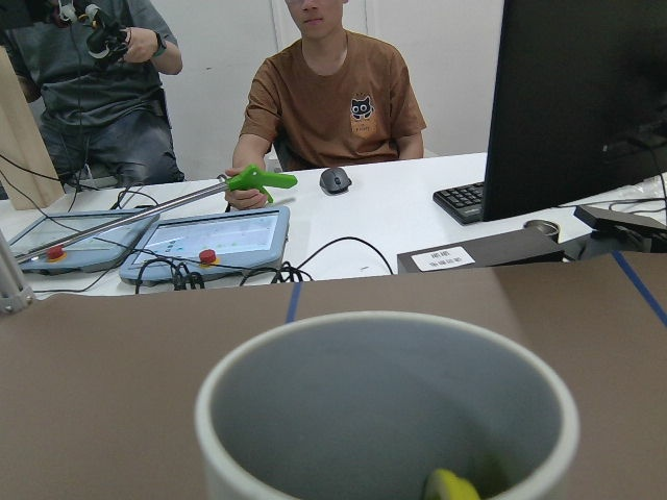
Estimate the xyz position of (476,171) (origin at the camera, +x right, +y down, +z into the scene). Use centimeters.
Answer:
(33.8, -18.4, 114.7)

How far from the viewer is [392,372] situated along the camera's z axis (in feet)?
0.488

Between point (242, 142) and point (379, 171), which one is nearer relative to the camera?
point (379, 171)

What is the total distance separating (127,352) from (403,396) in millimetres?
485

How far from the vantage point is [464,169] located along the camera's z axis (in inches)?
45.99

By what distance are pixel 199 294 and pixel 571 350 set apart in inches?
17.60

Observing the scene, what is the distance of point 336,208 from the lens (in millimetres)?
1059

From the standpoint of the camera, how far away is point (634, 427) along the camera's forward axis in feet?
1.290

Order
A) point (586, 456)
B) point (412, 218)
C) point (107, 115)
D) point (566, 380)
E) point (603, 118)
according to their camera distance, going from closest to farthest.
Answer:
point (586, 456), point (566, 380), point (603, 118), point (412, 218), point (107, 115)

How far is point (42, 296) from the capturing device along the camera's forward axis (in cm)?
89.0

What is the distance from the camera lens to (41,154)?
4.176ft

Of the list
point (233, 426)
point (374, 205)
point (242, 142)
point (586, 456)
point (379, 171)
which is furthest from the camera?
point (242, 142)

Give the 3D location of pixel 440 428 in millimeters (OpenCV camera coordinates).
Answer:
(32, 56, 148)

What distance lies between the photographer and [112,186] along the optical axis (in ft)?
4.881

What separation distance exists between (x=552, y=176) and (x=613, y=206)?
32.7 cm

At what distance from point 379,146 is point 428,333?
1.385m

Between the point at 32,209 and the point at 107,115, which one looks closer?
the point at 32,209

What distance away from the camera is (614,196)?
917mm

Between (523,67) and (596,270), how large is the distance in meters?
0.253

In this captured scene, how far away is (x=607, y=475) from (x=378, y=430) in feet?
0.999

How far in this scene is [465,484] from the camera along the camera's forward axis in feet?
0.353

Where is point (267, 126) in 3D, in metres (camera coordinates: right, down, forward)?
(-0.194, -0.350, 1.384)

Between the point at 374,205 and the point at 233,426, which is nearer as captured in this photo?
the point at 233,426
